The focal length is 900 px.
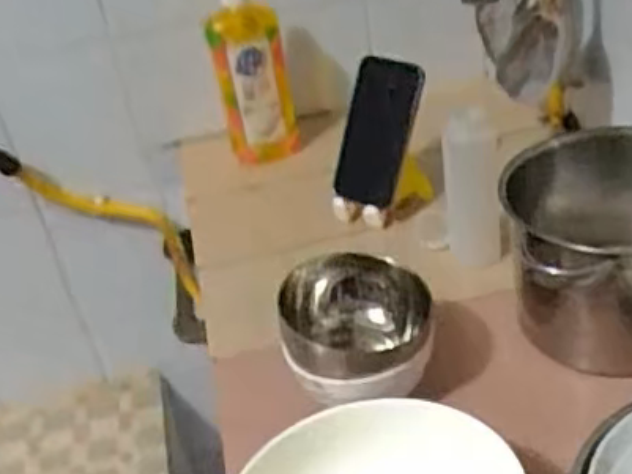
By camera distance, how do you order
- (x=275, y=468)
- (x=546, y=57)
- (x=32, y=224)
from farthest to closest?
(x=32, y=224) → (x=546, y=57) → (x=275, y=468)

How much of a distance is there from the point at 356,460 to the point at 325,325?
0.156 meters

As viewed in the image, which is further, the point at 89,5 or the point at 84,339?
the point at 84,339

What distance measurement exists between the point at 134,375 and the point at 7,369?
0.173 meters

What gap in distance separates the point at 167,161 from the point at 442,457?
0.646 m

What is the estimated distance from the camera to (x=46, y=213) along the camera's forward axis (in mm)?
1148

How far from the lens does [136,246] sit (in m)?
1.211

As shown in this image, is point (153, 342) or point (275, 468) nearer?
point (275, 468)

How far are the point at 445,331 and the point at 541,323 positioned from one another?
11.3cm

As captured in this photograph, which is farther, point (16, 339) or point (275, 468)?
point (16, 339)

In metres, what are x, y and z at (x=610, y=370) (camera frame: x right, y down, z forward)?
(0.235, 0.107, 0.691)

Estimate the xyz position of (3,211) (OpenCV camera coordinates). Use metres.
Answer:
(-0.370, -0.028, 1.128)

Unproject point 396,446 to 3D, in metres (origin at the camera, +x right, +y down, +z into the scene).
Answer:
(0.054, 0.140, 0.588)

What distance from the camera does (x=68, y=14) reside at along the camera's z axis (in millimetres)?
1011

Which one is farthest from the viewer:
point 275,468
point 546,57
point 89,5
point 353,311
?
point 89,5

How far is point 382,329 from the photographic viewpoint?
0.718 meters

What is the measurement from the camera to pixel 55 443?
1283 millimetres

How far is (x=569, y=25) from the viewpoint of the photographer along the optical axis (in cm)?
85.6

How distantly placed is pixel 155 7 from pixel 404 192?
0.330 meters

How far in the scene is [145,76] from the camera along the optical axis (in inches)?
41.62

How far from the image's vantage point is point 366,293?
700 mm

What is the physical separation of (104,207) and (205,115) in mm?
194

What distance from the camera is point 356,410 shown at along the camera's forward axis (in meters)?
0.602
